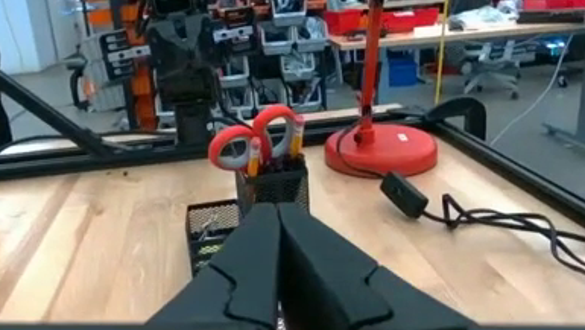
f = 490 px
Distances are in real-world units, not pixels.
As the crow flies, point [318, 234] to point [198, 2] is 55 cm.
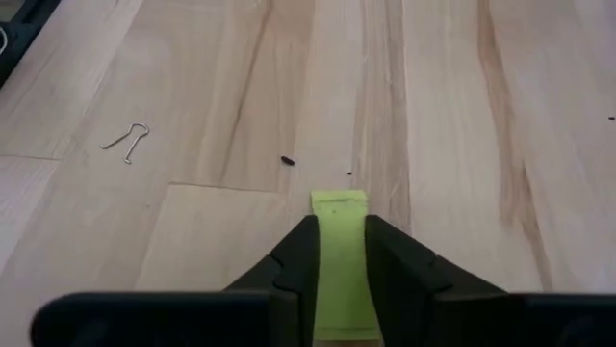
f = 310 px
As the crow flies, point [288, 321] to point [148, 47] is 15 cm.
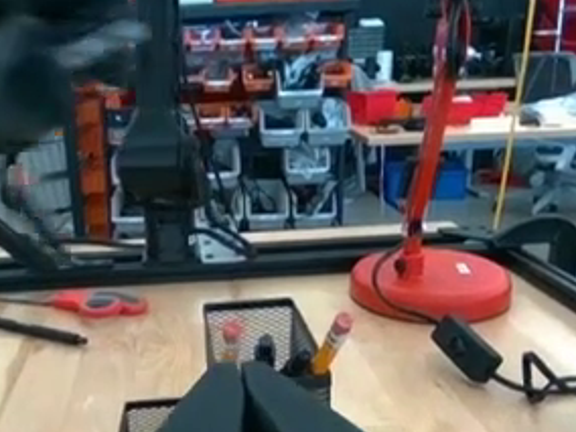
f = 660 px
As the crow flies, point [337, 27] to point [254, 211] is 68 cm.
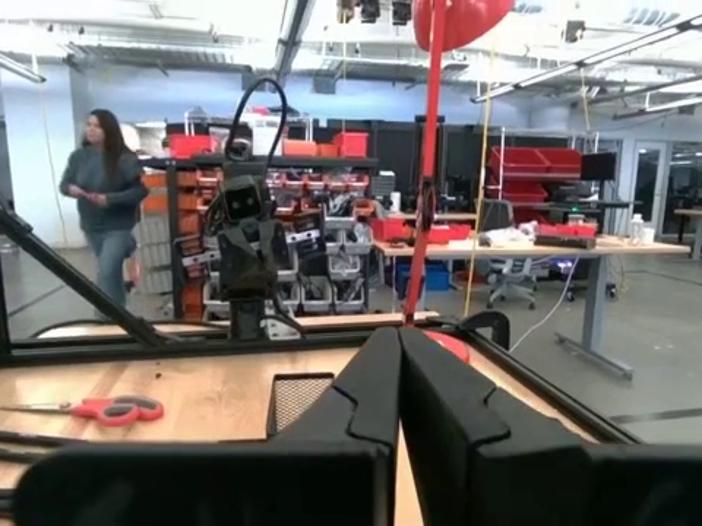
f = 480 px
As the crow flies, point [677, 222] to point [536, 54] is 270 cm.
